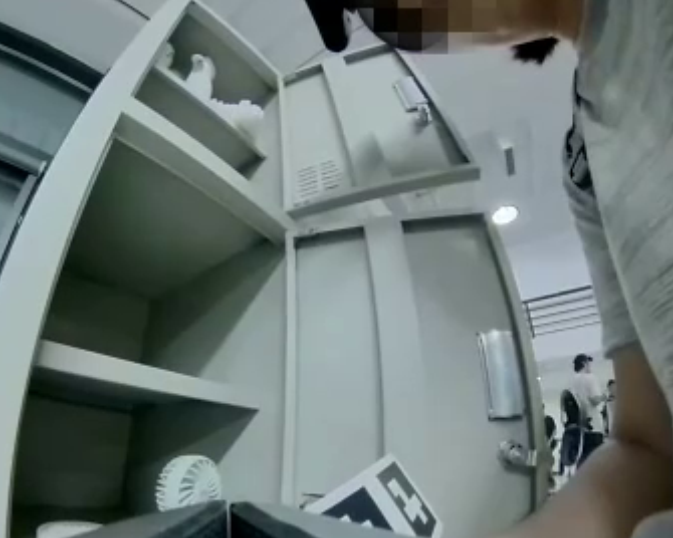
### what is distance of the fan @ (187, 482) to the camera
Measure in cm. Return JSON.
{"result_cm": 17.3}

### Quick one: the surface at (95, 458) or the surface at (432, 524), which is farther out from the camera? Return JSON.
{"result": "surface at (95, 458)"}

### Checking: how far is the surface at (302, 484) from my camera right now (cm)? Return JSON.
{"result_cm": 25.8}

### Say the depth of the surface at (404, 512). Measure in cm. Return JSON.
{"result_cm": 13.7}

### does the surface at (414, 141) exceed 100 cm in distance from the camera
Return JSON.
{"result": false}

